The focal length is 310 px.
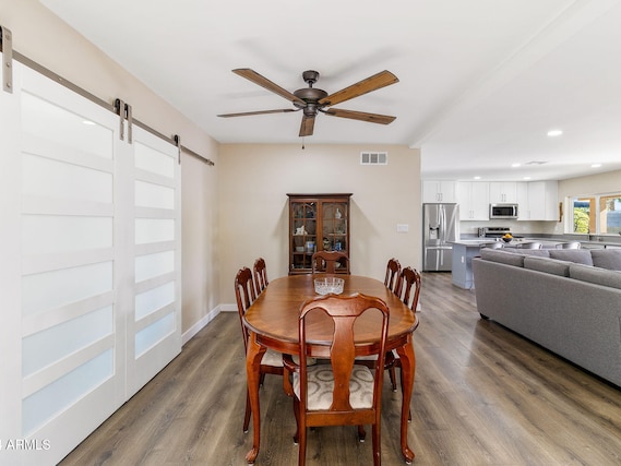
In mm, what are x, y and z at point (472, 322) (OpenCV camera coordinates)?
(2107, 1164, 3980)

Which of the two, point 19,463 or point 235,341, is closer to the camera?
point 19,463

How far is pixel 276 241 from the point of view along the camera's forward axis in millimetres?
4567

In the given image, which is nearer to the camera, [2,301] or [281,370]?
[2,301]

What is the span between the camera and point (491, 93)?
2.51m

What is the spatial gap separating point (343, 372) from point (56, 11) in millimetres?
2487

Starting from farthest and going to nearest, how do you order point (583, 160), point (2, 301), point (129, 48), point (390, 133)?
point (583, 160)
point (390, 133)
point (129, 48)
point (2, 301)

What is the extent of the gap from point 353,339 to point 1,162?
1769mm

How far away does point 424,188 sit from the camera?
768 centimetres

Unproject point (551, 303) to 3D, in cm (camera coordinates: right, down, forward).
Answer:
(228, 67, 286)

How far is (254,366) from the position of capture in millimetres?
1688

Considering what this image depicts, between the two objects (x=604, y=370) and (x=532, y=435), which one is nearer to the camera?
(x=532, y=435)

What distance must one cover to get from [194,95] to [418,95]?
6.75 feet

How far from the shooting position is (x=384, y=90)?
2682 millimetres

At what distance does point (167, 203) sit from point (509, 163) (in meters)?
5.80

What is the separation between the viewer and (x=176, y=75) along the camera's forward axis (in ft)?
8.32

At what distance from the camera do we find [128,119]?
2353mm

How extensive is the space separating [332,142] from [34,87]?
334 centimetres

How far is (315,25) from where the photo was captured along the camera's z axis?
1850 mm

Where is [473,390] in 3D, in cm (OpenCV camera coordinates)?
(127, 122, 237)

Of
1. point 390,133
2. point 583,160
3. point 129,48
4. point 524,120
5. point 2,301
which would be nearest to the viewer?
point 2,301

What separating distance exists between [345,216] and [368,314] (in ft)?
8.29

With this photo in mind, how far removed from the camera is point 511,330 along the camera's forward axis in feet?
11.8
